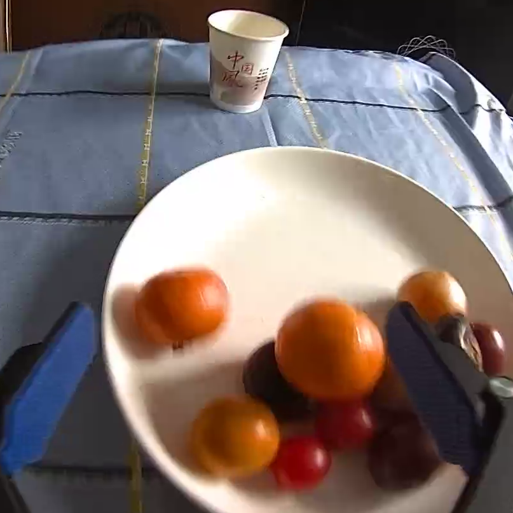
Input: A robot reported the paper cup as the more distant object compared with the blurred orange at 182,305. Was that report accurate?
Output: yes
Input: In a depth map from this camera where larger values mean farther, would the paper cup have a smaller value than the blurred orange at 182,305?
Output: no
